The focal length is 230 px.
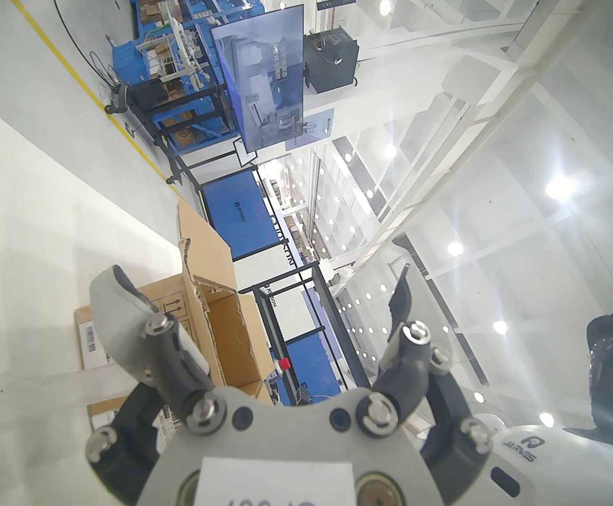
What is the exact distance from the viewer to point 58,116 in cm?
123.9

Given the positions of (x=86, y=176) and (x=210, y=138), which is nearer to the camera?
(x=86, y=176)

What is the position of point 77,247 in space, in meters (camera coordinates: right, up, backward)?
(-0.331, 0.016, -0.336)

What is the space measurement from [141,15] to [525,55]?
6.186 meters

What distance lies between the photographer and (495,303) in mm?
4253

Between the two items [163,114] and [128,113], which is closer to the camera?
[128,113]

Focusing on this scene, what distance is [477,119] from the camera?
389.4cm

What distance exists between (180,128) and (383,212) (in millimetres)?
4531

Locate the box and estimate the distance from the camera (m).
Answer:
(221, 330), 0.572 m

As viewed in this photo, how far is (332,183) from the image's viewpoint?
5773mm

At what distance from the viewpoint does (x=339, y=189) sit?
225.97 inches

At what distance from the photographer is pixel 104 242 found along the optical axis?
1.316 ft

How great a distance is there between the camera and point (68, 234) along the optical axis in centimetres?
32.5

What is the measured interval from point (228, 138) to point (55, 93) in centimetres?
212.1

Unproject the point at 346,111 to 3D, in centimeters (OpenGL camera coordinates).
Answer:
(84.2, 228.6, -352.6)

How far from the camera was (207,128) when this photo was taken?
295.7 cm

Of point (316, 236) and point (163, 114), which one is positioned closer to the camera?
point (163, 114)

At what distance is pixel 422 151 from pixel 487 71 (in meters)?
1.485
